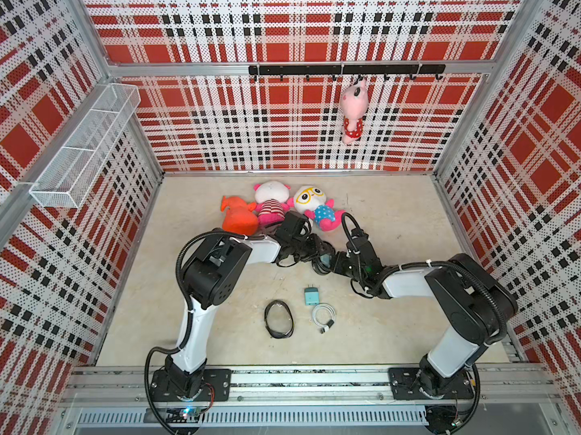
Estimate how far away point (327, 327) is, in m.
0.83
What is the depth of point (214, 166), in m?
1.27
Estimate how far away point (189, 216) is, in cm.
110.6
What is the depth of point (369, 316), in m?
0.87
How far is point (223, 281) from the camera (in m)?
0.54
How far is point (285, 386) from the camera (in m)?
0.76
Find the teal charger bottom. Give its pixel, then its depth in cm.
(312, 295), 88.2 cm
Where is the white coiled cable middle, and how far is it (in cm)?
(325, 328), 82.8 cm
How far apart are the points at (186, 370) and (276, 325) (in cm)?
28.4
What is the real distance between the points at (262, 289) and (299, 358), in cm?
21.8
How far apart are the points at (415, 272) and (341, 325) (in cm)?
34.6
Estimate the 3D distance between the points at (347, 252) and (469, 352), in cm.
32.9
